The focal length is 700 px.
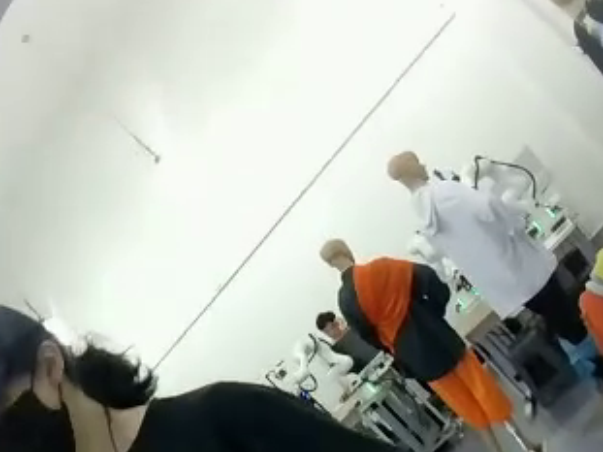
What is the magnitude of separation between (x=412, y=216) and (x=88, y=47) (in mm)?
3319

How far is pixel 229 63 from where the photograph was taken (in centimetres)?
610.4

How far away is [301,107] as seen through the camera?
6.08 meters

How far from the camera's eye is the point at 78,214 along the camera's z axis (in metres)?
6.31

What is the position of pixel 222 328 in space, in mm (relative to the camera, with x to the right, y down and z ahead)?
(-716, 929, 6241)

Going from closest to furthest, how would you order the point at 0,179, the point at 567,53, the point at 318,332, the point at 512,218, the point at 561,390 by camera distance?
the point at 512,218, the point at 561,390, the point at 318,332, the point at 567,53, the point at 0,179

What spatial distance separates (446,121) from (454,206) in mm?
3096

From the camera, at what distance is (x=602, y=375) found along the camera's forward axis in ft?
9.65

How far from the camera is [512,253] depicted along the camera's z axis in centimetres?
307.6

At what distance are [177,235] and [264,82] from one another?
158.9cm

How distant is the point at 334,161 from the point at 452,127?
42.62 inches

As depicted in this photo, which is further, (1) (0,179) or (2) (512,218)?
(1) (0,179)

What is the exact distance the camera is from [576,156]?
588.2 cm

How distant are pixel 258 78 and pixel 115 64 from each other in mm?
1332

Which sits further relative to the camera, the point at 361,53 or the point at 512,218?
the point at 361,53

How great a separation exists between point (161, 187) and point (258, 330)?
61.83 inches

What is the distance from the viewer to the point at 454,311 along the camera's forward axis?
4398mm

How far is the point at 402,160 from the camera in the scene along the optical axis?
316.2 centimetres

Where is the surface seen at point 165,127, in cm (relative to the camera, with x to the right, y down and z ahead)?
(-120.5, -90.9, 618.9)

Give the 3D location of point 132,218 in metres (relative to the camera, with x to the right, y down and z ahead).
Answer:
(-1.539, -0.086, 6.276)

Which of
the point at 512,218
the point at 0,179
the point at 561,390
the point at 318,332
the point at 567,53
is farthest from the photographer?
the point at 0,179

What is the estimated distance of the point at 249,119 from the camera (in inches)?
241.56

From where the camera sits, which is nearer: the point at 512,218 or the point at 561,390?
the point at 512,218
